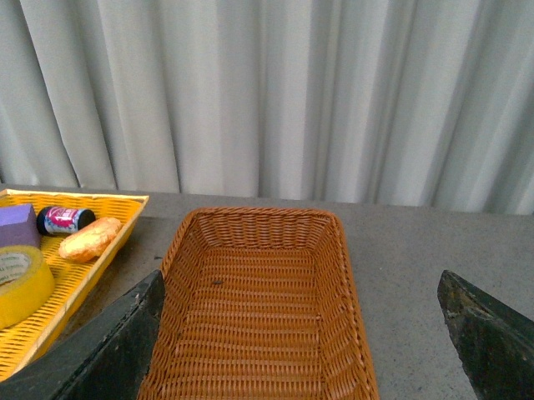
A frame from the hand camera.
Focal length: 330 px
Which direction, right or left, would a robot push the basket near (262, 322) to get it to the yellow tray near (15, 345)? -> left
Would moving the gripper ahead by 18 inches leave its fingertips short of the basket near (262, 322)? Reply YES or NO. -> NO
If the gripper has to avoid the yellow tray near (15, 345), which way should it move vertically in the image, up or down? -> up
